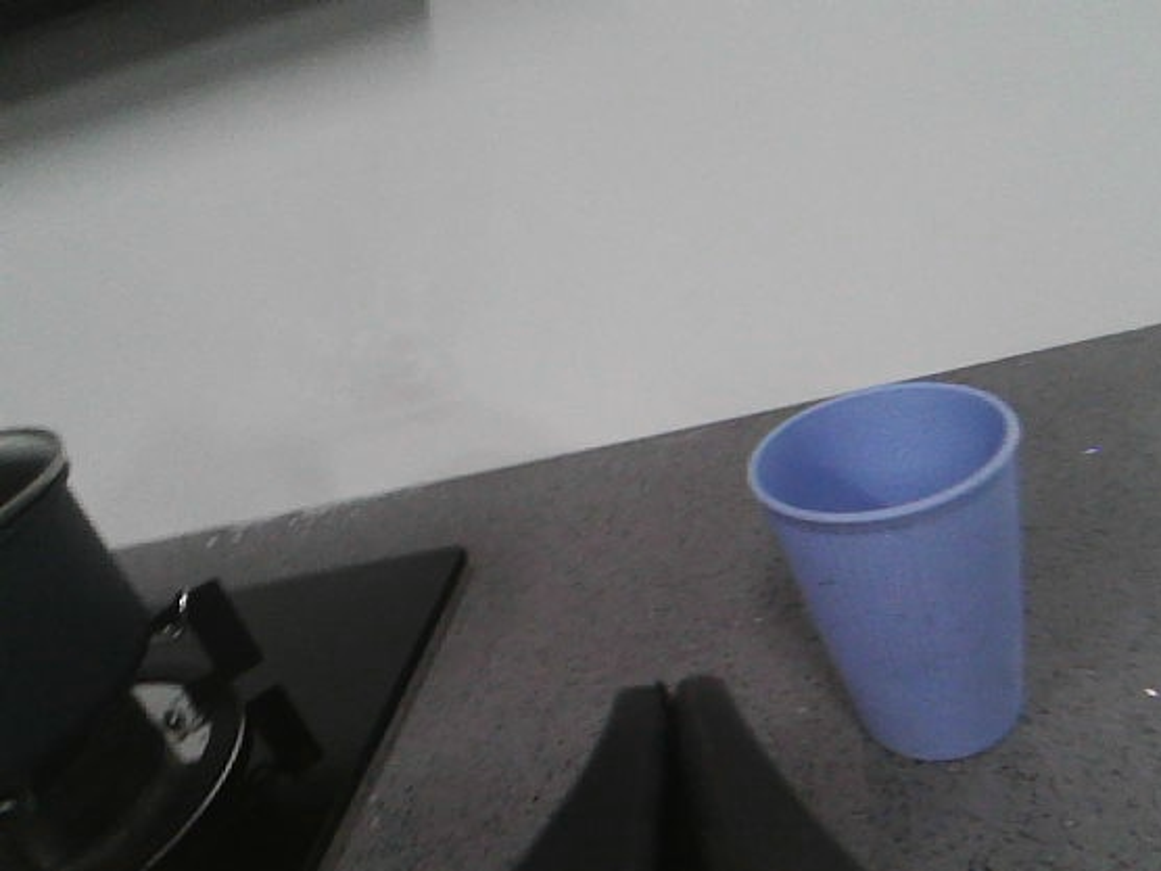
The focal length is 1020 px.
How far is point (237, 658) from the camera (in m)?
0.475
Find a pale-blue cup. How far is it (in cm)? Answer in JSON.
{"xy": [903, 567], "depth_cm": 28.5}
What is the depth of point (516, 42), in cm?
51.7
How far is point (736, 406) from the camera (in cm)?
59.3
